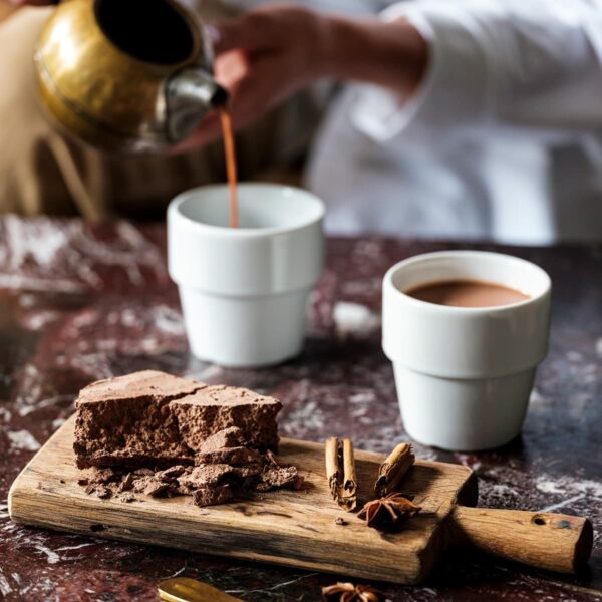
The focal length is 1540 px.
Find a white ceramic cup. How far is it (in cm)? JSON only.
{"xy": [465, 349], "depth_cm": 73.7}
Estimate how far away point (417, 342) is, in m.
0.744
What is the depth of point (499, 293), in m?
0.788
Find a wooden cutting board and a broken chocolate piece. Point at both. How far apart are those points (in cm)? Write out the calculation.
Wooden cutting board: pixel (305, 519), depth ~ 66.7 cm
Broken chocolate piece: pixel (177, 438), depth ~ 71.1 cm
Offset across the image ~ 6.7 cm
Depth offset = 71.1 - 66.7 = 4.4 cm
Straight-line distance = sqrt(offset across the image**2 + depth offset**2) = sqrt(6.7**2 + 4.4**2) = 8.0 cm
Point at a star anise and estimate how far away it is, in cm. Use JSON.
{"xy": [388, 512], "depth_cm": 65.7}
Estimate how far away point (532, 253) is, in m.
1.007
